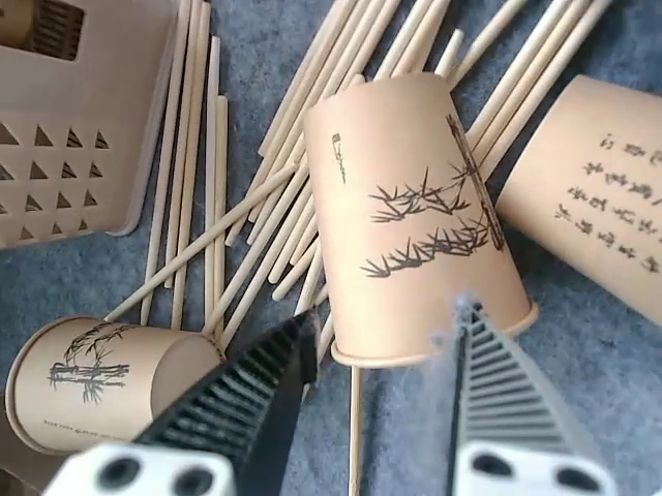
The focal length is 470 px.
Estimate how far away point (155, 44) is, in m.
0.234
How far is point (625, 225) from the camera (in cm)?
12.7
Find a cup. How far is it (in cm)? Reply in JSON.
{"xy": [414, 207], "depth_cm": 14.2}
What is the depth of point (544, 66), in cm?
17.2
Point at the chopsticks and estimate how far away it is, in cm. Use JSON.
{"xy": [213, 156], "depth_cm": 23.9}
